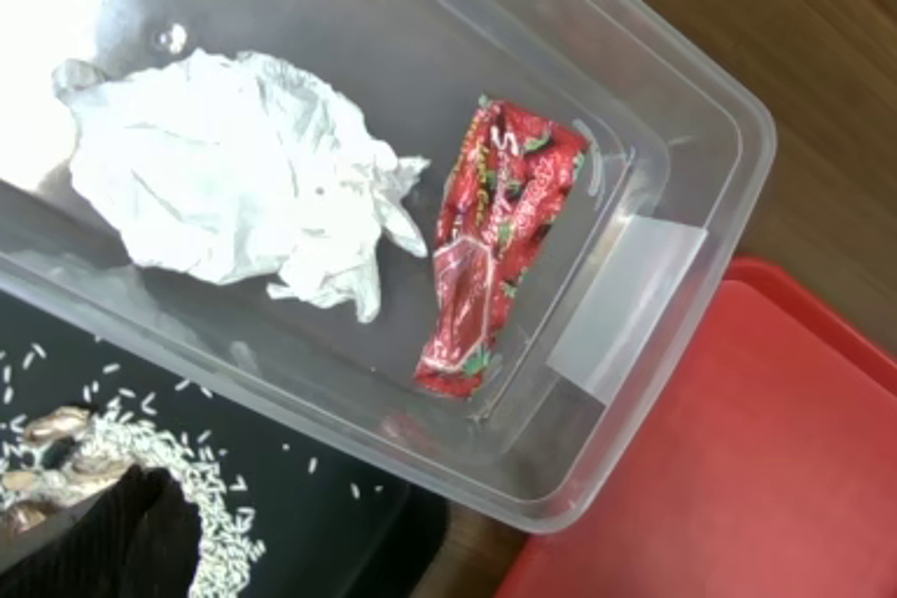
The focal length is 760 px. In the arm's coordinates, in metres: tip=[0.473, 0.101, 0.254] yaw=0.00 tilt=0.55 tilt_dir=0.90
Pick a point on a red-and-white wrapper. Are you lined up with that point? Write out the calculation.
Red-and-white wrapper: pixel (487, 239)
Where the gripper would land: (349, 299)
Error right in the picture ≈ 0.063 m
Error up in the picture ≈ 0.023 m
Picture right, in the arm's axes = (cos(yaw), sin(yaw)) = (cos(0.00), sin(0.00)) = (1.000, 0.000)
Picture up, in the arm's axes = (-sin(yaw), cos(yaw)) = (0.000, 1.000)
Move = error right × picture right + error up × picture up = 0.063 × (1.000, 0.000) + 0.023 × (0.000, 1.000) = (0.063, 0.023) m
Goal = tip + move = (0.473, 0.101) + (0.063, 0.023) = (0.536, 0.124) m
Distance to move = √(0.063² + 0.023²) = 0.067 m
Lined up (within 0.02 m)? 0.067 ≥ 0.02, so no
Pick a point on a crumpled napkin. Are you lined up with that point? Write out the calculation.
Crumpled napkin: pixel (241, 181)
Where the gripper would land: (349, 299)
Error right in the picture ≈ -0.041 m
Error up in the picture ≈ 0.047 m
Picture right, in the arm's axes = (cos(yaw), sin(yaw)) = (cos(0.00), sin(0.00)) = (1.000, 0.000)
Picture up, in the arm's axes = (-sin(yaw), cos(yaw)) = (0.000, 1.000)
Move = error right × picture right + error up × picture up = -0.041 × (1.000, 0.000) + 0.047 × (0.000, 1.000) = (-0.041, 0.047) m
Goal = tip + move = (0.473, 0.101) + (-0.041, 0.047) = (0.432, 0.148) m
Distance to move = √((-0.041)² + 0.047²) = 0.062 m
Lined up (within 0.02 m)? 0.062 ≥ 0.02, so no
